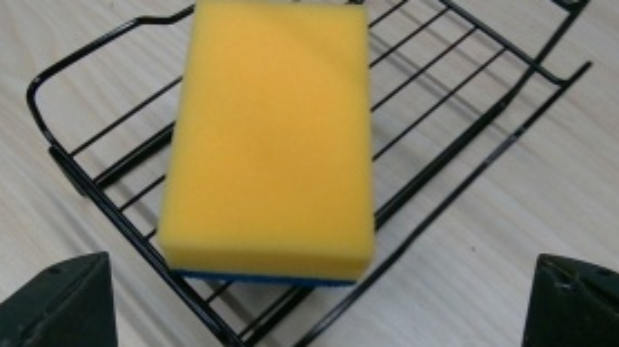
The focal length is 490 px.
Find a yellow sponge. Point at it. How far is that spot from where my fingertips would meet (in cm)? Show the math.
Where the fingertips would meet: pixel (313, 272), depth ~ 11.2 cm
Yellow sponge: pixel (268, 219), depth ~ 15.1 cm
Forward = object depth - fingertip depth = 15.1 - 11.2 = 3.9 cm
Right of the fingertips ~ -1.1 cm
Down from the fingertips ~ -1.4 cm
Distance = sqrt(forward**2 + right**2 + down**2) = sqrt(3.9**2 + (-1.1)**2 + (-1.4)**2) = 4.3 cm
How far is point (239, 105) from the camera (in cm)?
16.7
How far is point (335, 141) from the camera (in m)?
0.163
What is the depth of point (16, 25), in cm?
27.9
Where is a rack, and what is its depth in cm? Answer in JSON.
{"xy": [455, 74], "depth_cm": 27.1}
